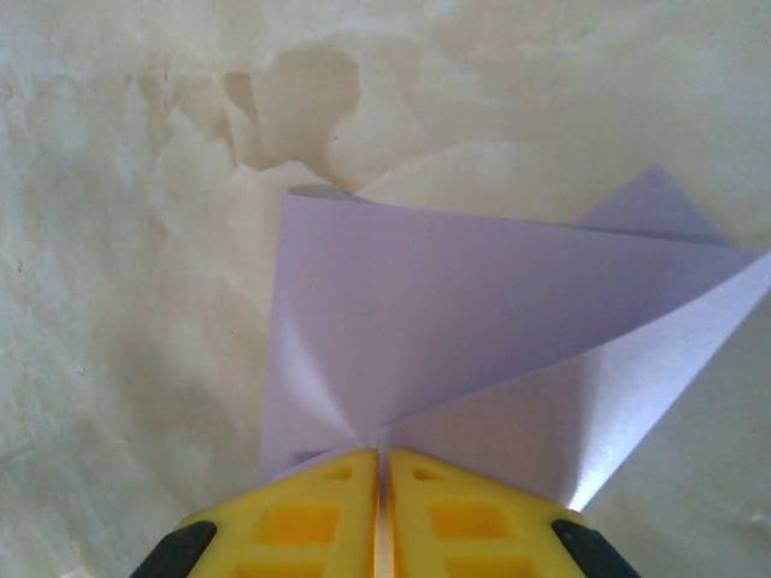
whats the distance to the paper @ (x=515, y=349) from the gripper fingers approx. 4 centimeters
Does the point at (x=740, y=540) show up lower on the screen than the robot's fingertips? yes
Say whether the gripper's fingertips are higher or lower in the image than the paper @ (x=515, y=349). lower
